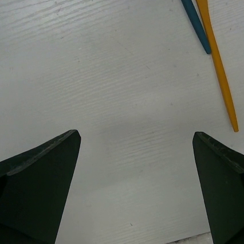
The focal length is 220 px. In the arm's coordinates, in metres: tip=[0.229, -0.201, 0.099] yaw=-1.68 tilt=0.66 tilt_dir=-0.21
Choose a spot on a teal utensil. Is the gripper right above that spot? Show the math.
Teal utensil: pixel (190, 10)
Where the gripper would land: (133, 108)
Error right in the image ≈ 0.054 m
Error up in the image ≈ 0.093 m
Image right, in the arm's axes = (cos(yaw), sin(yaw)) = (cos(-1.68), sin(-1.68)) = (-0.109, -0.994)
Image up, in the arm's axes = (-sin(yaw), cos(yaw)) = (0.994, -0.109)
Move = error right × image right + error up × image up = 0.054 × (-0.109, -0.994) + 0.093 × (0.994, -0.109) = (0.087, -0.064) m
New position = tip + move = (0.229, -0.201) + (0.087, -0.064) = (0.316, -0.265) m
Length of the move = √(0.087² + (-0.064)²) = 0.108 m
Lined up (within 0.02 m)? 0.108 ≥ 0.02, so no
